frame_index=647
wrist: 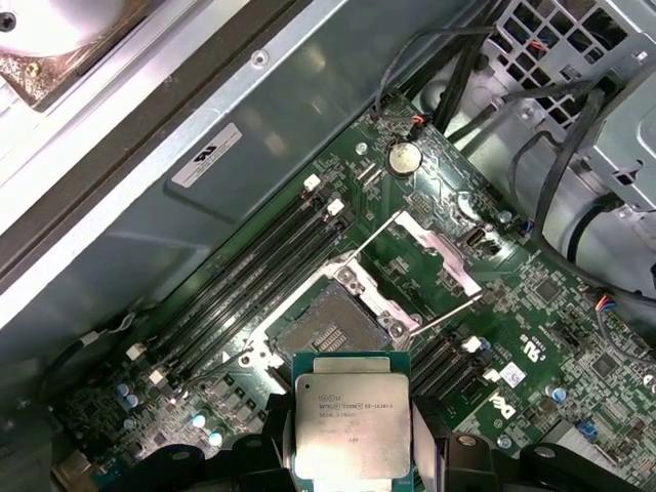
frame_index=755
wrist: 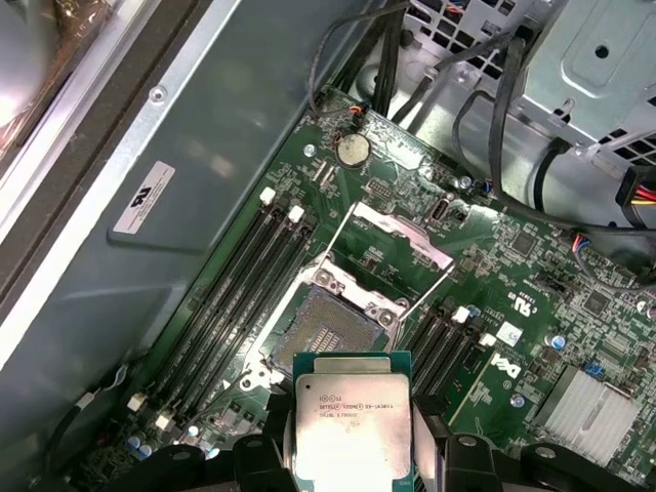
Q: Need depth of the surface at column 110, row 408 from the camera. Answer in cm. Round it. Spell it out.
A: Twenty-six centimetres
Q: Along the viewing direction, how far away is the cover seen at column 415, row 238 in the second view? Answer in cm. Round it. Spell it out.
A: Twenty-six centimetres
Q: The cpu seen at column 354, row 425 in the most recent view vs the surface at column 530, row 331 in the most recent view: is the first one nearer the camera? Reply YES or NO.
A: YES
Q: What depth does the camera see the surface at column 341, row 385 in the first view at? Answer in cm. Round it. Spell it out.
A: Fifteen centimetres
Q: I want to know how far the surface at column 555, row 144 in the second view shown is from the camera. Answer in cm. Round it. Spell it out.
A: Twenty-seven centimetres
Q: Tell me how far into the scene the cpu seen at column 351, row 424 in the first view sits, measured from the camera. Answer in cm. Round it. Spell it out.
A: Fifteen centimetres
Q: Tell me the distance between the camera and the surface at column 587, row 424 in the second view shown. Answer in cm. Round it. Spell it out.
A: Twenty-four centimetres
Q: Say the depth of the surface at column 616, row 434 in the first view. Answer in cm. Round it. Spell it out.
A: Twenty-five centimetres
